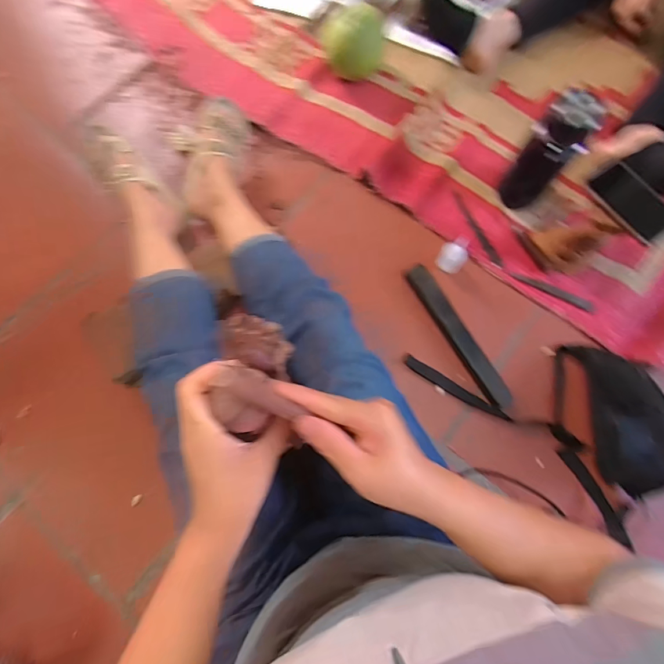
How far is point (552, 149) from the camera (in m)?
0.654
